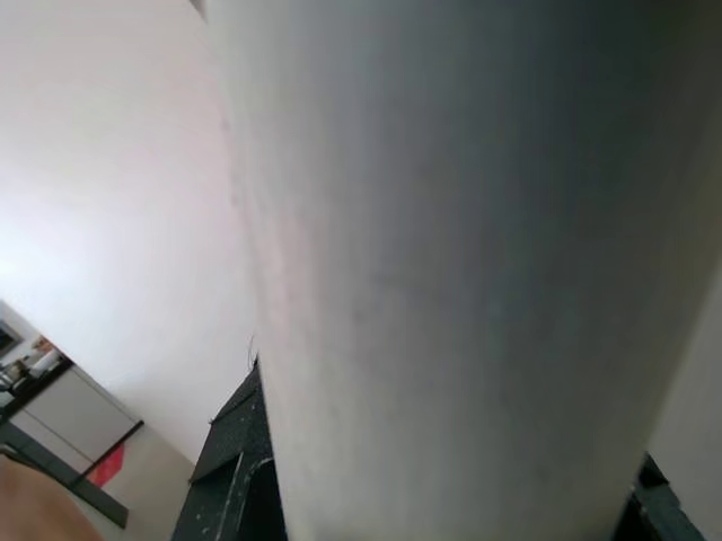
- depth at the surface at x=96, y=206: 79 centimeters
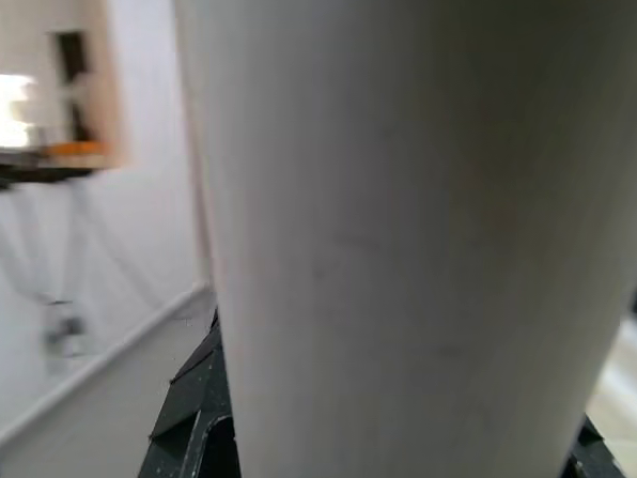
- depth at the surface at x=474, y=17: 4 centimeters
